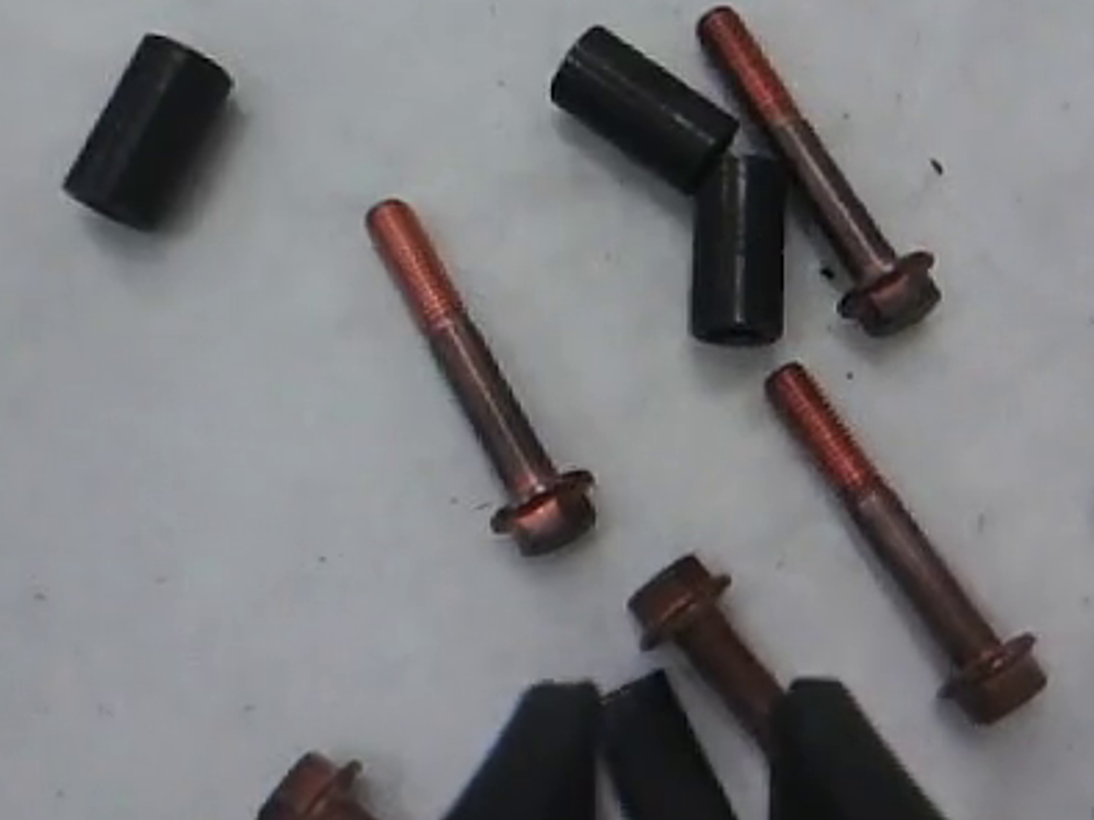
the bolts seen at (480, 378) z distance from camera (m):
0.245
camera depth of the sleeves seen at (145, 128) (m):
0.249
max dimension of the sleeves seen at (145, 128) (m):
0.035
